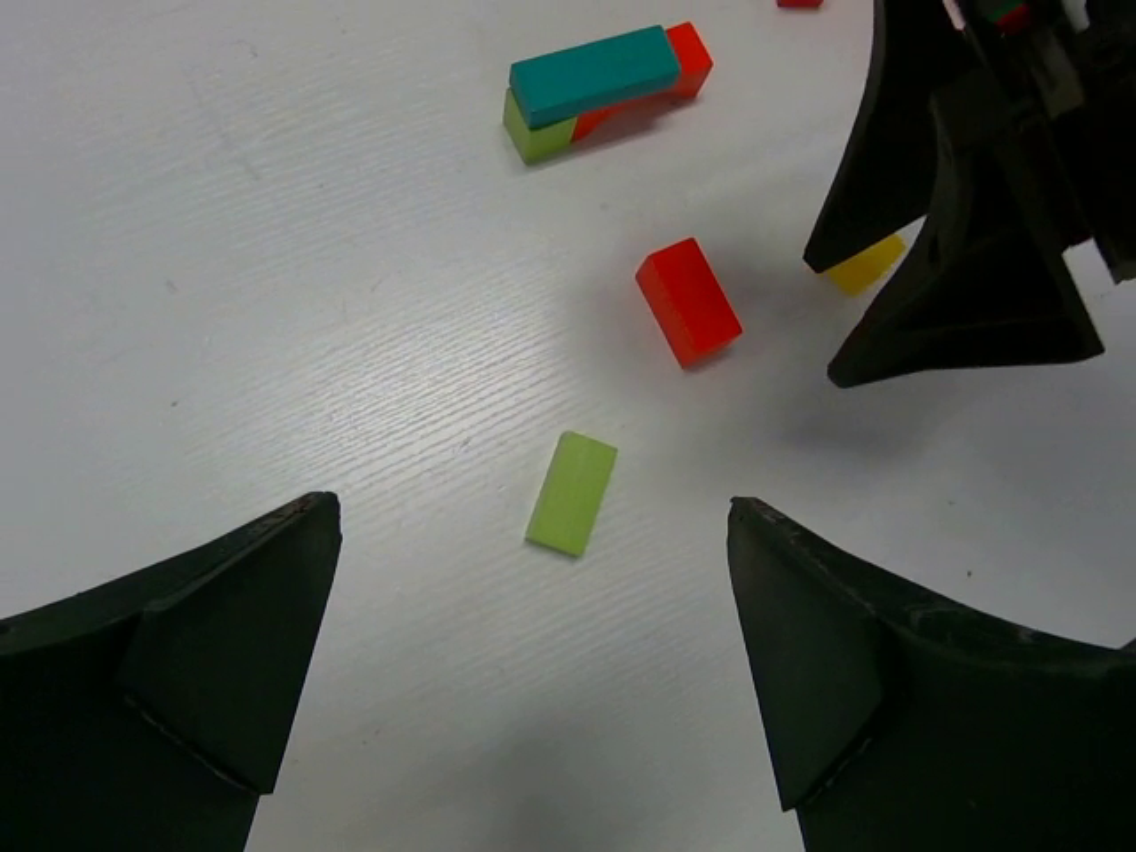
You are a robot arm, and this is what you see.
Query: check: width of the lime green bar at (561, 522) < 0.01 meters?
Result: no
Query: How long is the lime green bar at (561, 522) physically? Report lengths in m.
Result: 0.049
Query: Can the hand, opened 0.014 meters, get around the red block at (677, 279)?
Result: no
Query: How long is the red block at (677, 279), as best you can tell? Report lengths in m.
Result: 0.051
